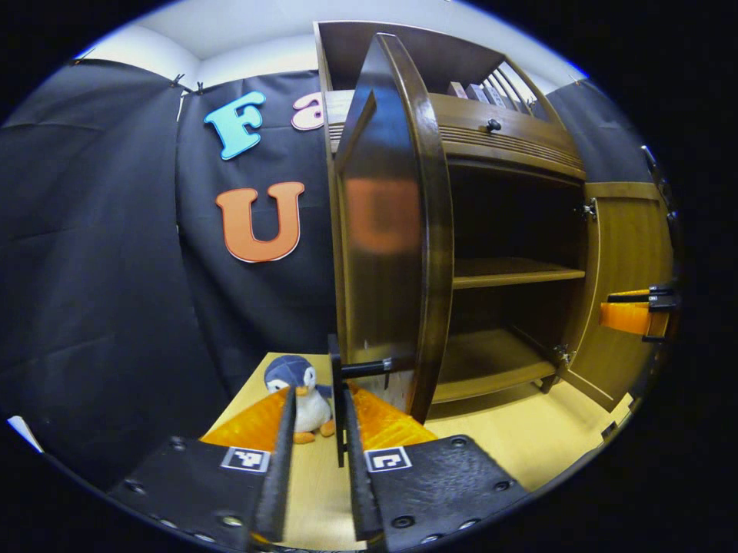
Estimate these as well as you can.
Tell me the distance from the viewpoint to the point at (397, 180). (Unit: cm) 12
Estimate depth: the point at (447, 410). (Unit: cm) 47
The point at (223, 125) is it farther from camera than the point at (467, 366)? yes
